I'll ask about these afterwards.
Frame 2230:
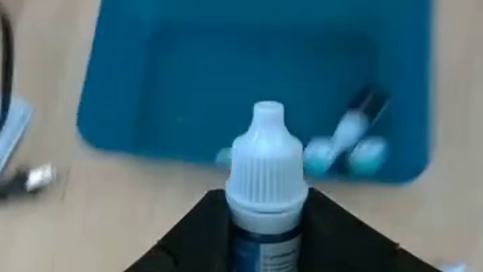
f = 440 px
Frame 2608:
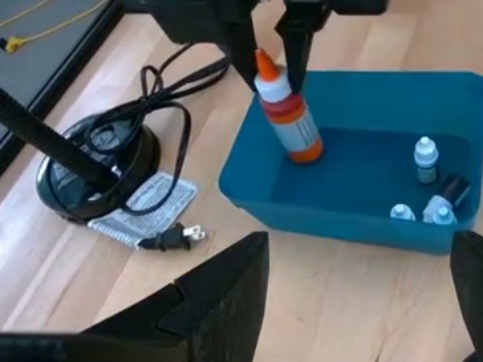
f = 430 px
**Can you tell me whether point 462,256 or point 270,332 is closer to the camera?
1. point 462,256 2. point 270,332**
1

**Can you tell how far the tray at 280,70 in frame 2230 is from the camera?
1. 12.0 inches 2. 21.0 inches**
1

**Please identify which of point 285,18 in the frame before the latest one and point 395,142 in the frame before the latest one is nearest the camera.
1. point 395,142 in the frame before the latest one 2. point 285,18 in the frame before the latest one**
1

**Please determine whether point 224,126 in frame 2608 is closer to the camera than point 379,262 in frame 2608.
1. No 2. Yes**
1

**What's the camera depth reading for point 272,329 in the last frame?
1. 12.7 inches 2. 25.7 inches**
1

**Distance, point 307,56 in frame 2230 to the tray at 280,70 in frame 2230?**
0.8 inches

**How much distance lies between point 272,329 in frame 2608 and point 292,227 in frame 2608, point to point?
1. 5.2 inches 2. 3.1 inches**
2

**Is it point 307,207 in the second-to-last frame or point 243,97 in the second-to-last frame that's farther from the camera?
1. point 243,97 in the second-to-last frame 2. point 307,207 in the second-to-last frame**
1

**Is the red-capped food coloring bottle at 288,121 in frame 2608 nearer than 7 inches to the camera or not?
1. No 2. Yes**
1

